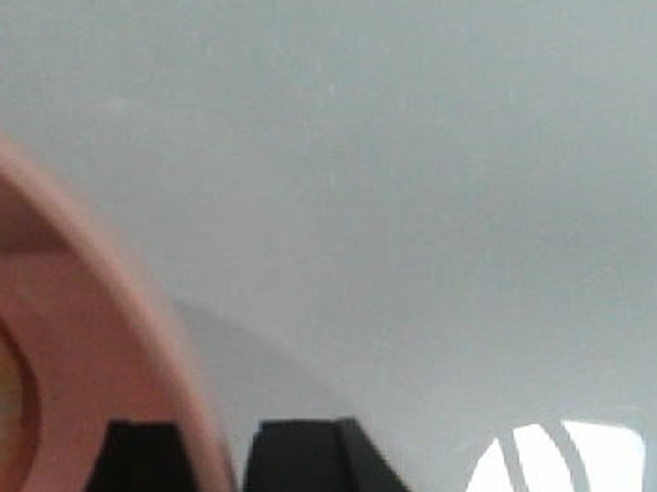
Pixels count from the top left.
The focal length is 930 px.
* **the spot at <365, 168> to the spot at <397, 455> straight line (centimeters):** 5.6
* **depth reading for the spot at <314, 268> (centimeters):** 17.9
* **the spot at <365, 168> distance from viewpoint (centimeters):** 17.8
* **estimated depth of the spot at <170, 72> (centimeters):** 17.7
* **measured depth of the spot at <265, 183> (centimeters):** 17.8
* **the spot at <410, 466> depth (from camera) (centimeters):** 18.3
